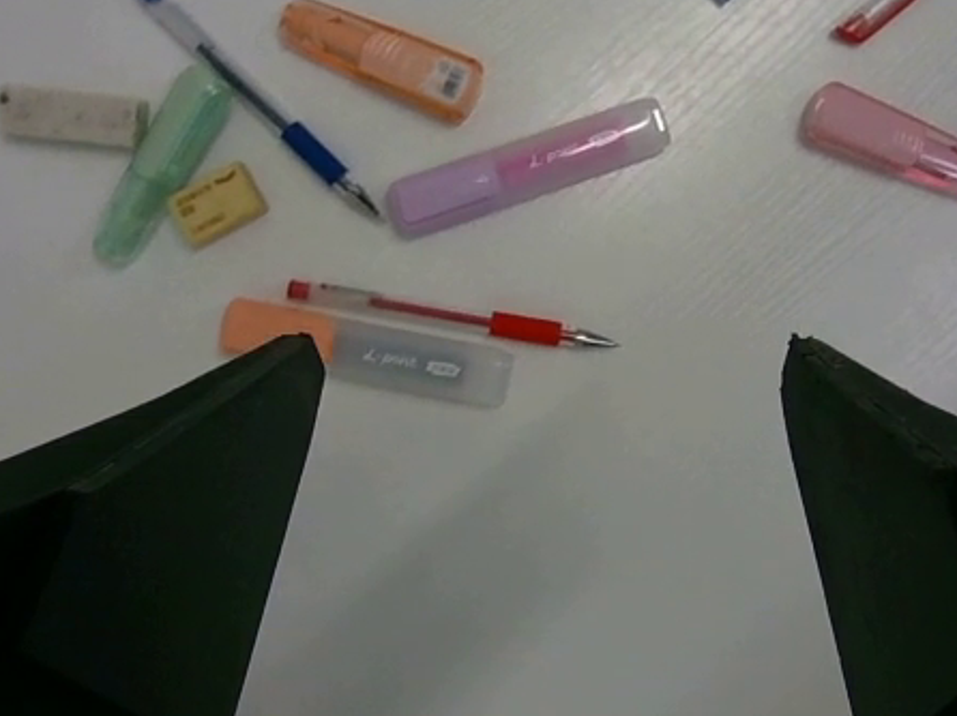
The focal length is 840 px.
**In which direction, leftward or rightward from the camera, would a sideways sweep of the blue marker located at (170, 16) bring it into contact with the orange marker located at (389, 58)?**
rightward

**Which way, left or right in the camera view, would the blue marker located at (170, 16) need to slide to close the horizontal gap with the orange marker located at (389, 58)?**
right

